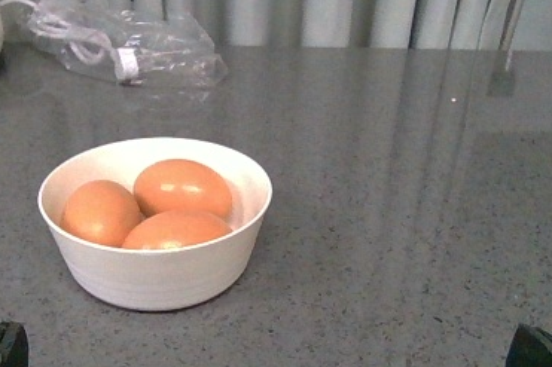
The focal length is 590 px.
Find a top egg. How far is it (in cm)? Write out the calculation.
Location: (176, 183)
Edge pixels: (134, 185), (229, 190)
Apparent size = sqrt((229 - 134)^2 + (190 - 185)^2) = 95 px
True size ≈ 5.3 cm
Depth = focal length * true size / apparent size = 590 * 5.3 / 95 = 32.9 cm
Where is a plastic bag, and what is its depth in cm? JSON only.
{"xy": [107, 42], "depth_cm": 61.8}
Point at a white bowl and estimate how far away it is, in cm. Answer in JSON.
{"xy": [143, 280], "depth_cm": 26.9}
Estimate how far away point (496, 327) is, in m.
0.28
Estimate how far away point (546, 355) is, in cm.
9.1
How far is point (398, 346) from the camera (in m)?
0.27
